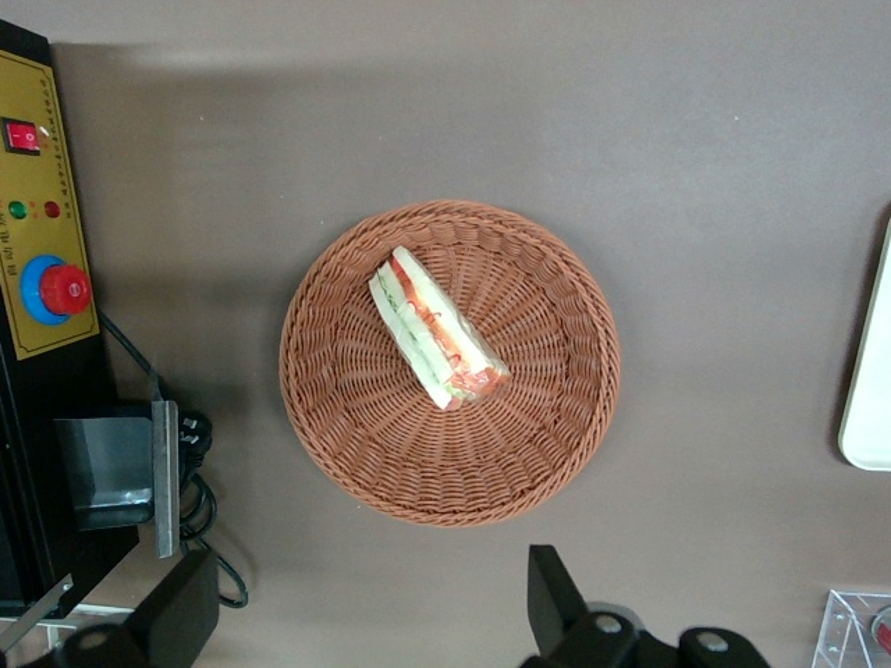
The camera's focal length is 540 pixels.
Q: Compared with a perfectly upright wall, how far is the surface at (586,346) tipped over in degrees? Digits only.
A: 27
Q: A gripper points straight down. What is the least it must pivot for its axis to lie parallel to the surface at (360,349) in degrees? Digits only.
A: 85
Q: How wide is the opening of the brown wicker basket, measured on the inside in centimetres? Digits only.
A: 27.4
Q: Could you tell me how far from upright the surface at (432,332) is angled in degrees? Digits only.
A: 43
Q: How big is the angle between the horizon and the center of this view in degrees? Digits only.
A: 77
